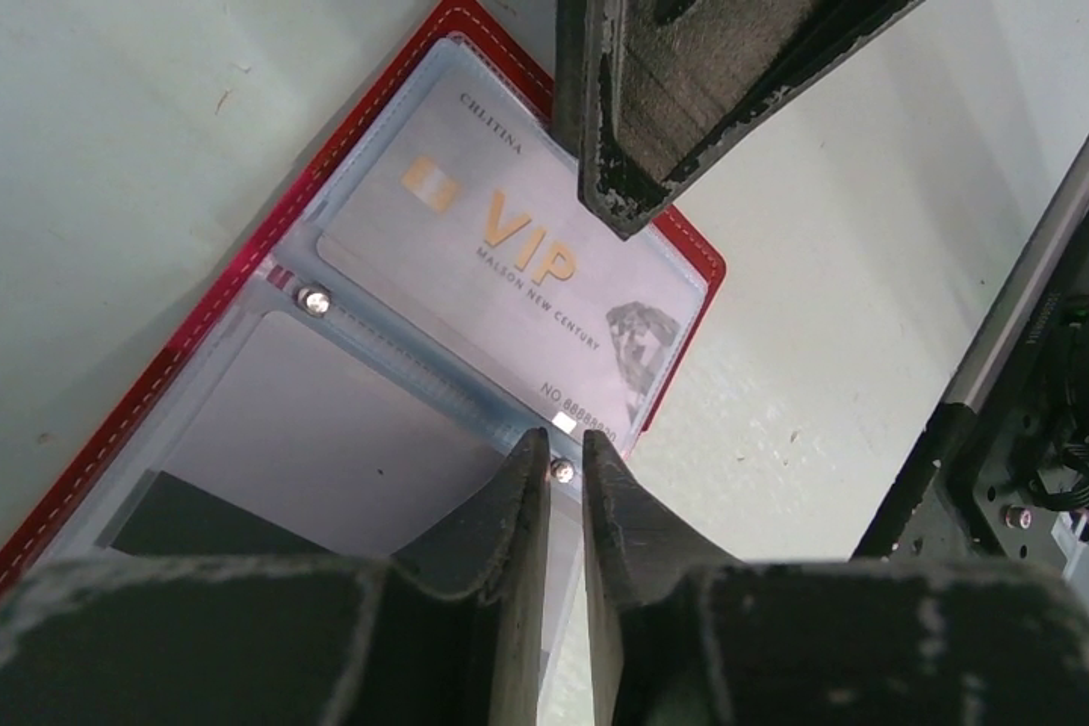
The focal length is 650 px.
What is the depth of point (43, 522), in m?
0.111
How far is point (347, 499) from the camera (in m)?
0.123
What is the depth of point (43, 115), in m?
0.112
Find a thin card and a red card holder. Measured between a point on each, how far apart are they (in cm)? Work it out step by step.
Thin card: at (462, 235), depth: about 14.4 cm
Red card holder: at (141, 400), depth: about 11.8 cm
Offset across the image: about 6.5 cm
Depth offset = 14.4 - 11.8 = 2.6 cm
Distance = sqrt(offset across the image^2 + depth offset^2) = sqrt(6.5^2 + 2.6^2) = 7.0 cm
